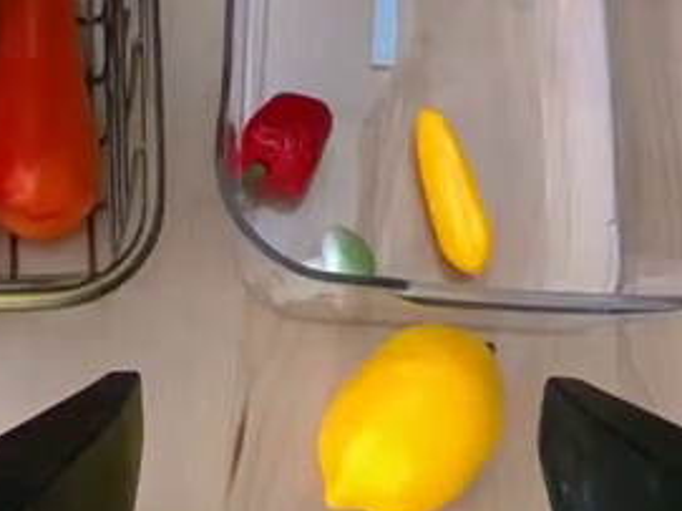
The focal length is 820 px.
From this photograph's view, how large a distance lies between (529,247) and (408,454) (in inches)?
4.19

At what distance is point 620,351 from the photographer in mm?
316

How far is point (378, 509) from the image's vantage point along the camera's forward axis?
10.01 inches

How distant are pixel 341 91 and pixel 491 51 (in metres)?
0.066

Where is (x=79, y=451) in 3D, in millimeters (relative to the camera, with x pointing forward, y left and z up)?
(80, 27, -20)

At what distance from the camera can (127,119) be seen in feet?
0.976

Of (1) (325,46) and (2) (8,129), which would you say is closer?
(2) (8,129)

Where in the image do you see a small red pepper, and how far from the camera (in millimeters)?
(285, 147), 282 millimeters

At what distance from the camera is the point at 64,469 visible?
75 mm

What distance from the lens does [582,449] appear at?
0.299 feet

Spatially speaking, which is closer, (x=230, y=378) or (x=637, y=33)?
(x=230, y=378)

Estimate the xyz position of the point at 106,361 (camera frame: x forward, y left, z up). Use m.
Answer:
(0.276, 0.082, -0.037)

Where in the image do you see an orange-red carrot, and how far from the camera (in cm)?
(36, 56), 25.9 cm

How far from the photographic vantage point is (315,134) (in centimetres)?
28.7

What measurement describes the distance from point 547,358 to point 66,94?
195 mm

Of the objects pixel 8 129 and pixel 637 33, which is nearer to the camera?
pixel 8 129

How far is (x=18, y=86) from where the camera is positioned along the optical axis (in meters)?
0.253

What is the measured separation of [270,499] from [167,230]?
102 mm

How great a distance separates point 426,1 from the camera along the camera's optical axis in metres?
0.340

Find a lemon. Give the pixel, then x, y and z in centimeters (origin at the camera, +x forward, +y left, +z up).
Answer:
(416, 421), at (25.3, -2.2, -5.1)
